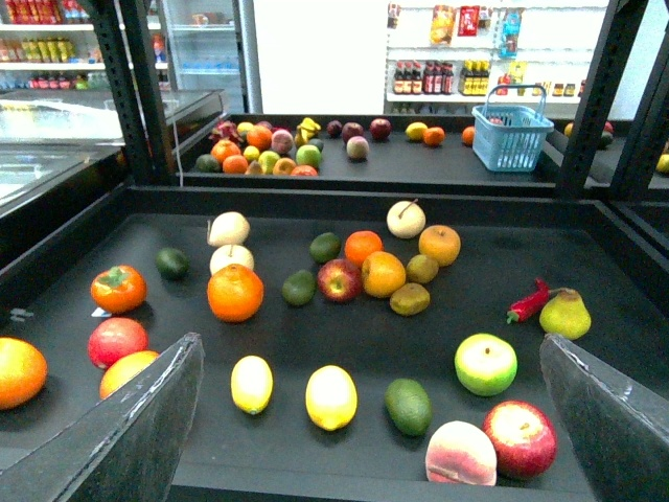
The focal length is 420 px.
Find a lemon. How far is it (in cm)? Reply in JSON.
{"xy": [330, 397], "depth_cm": 52.6}
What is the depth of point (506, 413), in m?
0.489
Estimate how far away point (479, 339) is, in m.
0.594
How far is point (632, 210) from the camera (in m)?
1.029
